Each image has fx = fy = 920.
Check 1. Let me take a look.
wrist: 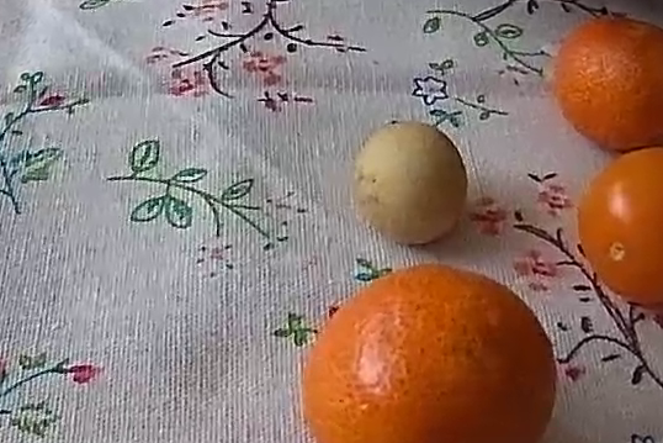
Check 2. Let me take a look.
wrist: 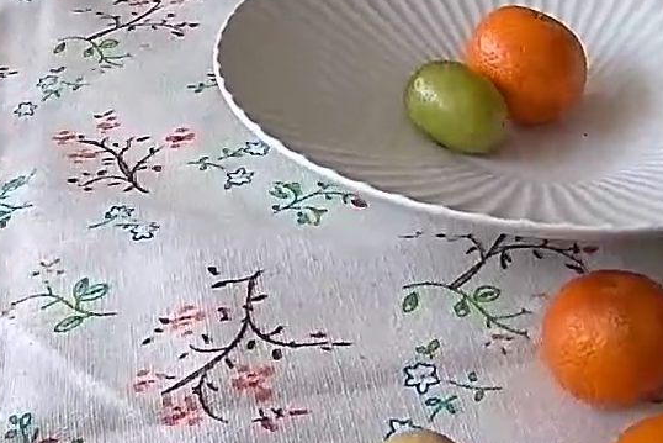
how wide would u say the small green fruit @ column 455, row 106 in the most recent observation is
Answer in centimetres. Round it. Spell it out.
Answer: Four centimetres.
